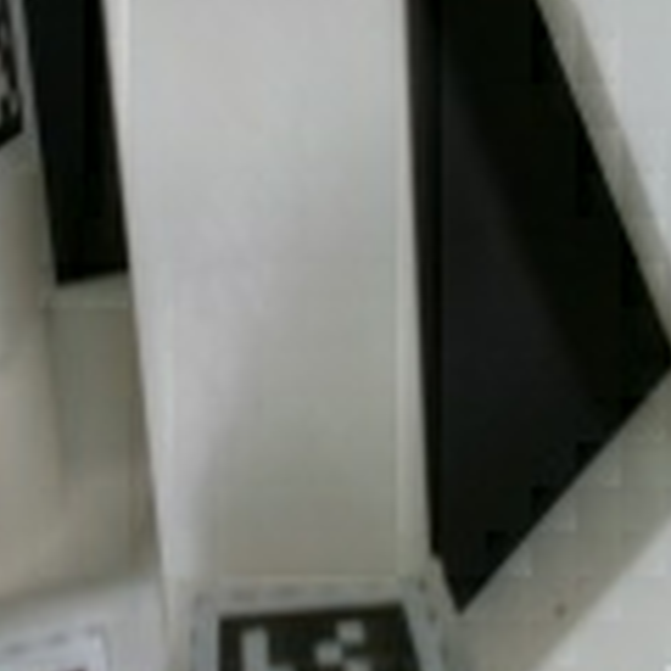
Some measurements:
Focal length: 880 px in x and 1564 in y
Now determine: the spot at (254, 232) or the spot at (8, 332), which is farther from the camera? the spot at (8, 332)
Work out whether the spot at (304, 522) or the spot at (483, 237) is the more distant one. the spot at (483, 237)
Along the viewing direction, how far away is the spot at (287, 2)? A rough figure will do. 4 in
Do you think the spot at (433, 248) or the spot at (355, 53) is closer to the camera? the spot at (355, 53)
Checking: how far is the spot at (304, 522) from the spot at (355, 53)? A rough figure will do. 1 in
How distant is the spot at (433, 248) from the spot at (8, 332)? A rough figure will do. 4 in
